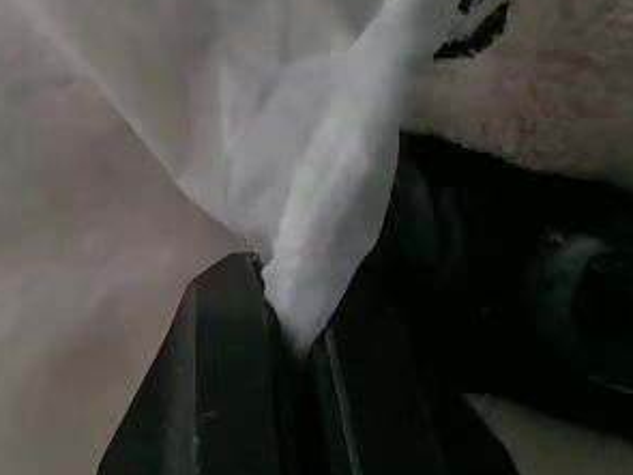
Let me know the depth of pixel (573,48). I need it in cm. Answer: 10.3 cm
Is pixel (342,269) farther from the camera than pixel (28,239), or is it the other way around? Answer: pixel (28,239)
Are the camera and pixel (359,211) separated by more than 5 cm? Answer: yes
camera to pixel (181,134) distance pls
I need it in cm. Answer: 8.8 cm
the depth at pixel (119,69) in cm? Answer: 8.5 cm
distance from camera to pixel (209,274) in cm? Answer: 8.2 cm
